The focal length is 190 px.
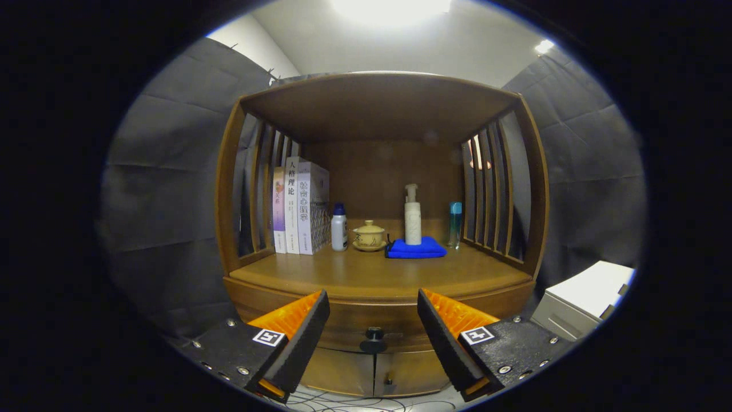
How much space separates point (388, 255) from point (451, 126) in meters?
0.397

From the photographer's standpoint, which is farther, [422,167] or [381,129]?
[422,167]

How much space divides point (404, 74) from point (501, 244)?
1.387 ft

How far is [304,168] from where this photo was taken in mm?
405

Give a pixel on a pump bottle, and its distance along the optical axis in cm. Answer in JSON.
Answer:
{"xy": [412, 216], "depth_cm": 47.7}

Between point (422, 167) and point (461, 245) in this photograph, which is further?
point (422, 167)

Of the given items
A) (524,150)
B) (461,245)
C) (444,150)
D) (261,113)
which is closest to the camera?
(524,150)

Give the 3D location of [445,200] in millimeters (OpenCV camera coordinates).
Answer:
(233, -47, 551)

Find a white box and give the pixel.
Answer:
[583,297]

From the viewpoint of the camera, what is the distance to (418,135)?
485 mm

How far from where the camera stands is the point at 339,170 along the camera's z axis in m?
0.566

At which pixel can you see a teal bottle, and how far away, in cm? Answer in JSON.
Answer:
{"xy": [454, 223], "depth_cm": 46.5}

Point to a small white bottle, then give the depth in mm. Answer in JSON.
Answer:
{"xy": [339, 228], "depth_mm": 452}

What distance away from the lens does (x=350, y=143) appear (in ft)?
1.824

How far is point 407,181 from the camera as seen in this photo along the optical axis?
1.822ft

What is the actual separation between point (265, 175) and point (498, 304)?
1.796 ft

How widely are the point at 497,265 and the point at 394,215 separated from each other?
13.35 inches

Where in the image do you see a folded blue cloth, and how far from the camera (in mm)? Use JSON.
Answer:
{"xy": [416, 249], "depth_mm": 411}

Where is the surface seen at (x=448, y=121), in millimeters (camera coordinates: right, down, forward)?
(185, -253, 371)

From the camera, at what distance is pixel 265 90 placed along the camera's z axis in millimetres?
223

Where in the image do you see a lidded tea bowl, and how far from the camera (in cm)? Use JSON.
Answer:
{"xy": [369, 236], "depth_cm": 44.8}

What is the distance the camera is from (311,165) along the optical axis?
0.414 metres

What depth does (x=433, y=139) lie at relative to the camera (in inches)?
20.12
